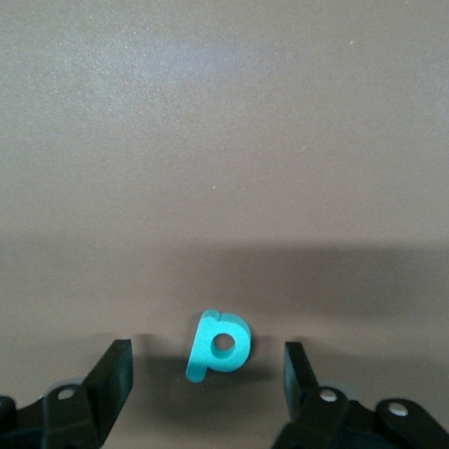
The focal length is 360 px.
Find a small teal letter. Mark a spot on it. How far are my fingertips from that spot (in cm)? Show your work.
Where the fingertips would meet: pixel (210, 357), depth ≈ 16.4 cm
Small teal letter: pixel (214, 323), depth ≈ 15.4 cm
Forward = object depth - fingertip depth = 15.4 - 16.4 = -1.0 cm
Right of the fingertips ≈ 0.2 cm
Down from the fingertips ≈ -1.8 cm
Distance = √(forward² + right² + down²) = √((-1.0)² + 0.2² + (-1.8)²) = 2.1 cm
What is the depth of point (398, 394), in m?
0.164
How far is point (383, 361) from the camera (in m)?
0.162
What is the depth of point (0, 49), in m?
0.151
